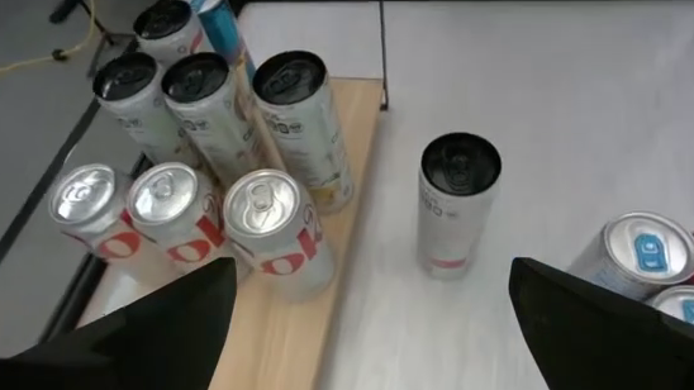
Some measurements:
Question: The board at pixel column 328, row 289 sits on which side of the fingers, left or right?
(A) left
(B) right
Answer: A

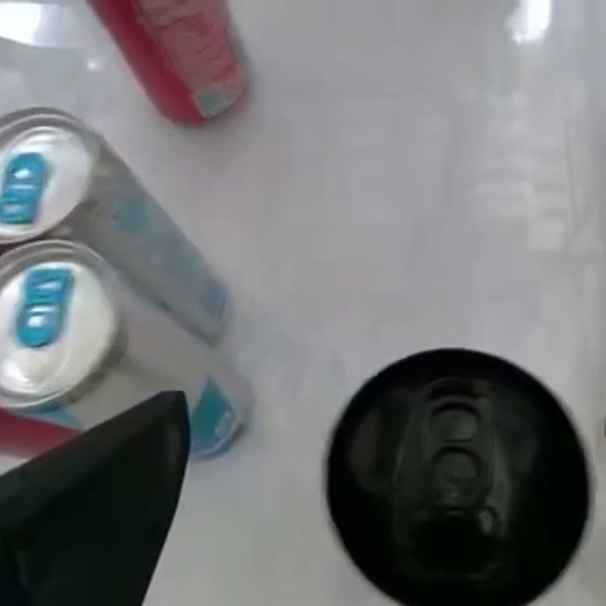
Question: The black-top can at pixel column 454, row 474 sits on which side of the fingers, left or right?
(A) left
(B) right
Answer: B

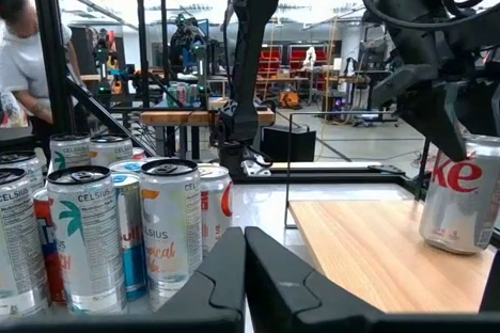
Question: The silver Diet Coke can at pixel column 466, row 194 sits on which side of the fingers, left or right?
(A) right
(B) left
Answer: A

